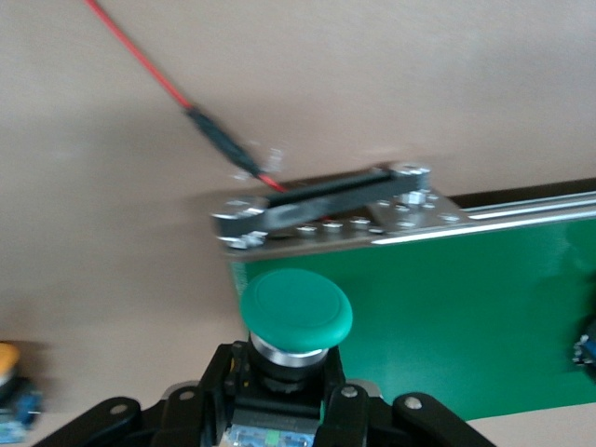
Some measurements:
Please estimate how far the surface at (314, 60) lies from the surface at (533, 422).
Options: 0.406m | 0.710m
0.406m
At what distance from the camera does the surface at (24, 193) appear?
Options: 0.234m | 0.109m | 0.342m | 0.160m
0.234m
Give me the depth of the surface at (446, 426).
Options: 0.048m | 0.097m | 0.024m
0.097m
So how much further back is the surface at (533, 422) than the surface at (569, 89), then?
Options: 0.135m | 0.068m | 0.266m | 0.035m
0.135m
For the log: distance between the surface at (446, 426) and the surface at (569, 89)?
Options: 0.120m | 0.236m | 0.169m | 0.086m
0.236m
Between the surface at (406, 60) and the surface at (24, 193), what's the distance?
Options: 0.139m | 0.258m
0.258m
